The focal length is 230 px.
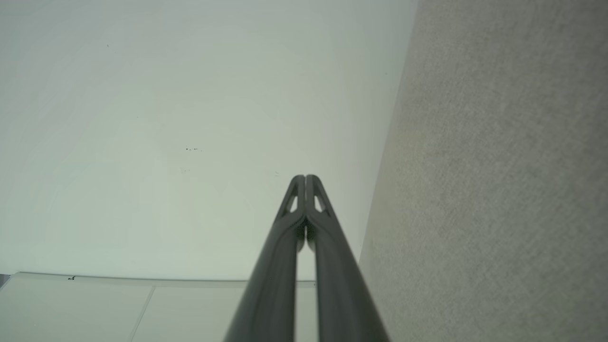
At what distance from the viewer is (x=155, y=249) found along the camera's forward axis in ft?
2.442

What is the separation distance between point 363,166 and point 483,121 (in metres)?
0.459

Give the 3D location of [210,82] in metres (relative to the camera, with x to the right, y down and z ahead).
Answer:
(-0.212, -0.199, 0.528)

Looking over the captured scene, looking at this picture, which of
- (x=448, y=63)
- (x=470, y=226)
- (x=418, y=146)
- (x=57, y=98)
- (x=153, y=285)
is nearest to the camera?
(x=470, y=226)

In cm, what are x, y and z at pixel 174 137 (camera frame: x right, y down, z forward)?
(-32.3, -7.8, 58.1)

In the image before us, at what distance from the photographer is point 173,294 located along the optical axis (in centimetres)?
77.5

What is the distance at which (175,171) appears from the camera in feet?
2.046

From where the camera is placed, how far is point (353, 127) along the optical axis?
1.895 ft

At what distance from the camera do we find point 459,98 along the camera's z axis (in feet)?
0.630

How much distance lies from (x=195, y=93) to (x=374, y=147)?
1.493 ft

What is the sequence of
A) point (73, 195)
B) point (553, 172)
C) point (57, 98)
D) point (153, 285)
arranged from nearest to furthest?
point (553, 172) → point (57, 98) → point (73, 195) → point (153, 285)

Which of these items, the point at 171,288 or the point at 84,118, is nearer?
the point at 84,118

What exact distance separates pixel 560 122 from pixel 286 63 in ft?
1.603

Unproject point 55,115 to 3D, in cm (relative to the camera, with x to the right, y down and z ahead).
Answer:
(-61.3, -13.2, 54.5)

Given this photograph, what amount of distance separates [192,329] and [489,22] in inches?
36.99

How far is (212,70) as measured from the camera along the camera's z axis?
1.699 ft

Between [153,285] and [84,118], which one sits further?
[153,285]

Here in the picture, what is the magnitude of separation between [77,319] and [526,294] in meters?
1.061

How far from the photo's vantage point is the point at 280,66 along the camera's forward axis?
1.711ft

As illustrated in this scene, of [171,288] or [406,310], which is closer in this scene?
[406,310]

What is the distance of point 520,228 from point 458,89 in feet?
0.391

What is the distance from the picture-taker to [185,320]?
0.716 meters

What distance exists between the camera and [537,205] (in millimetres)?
127
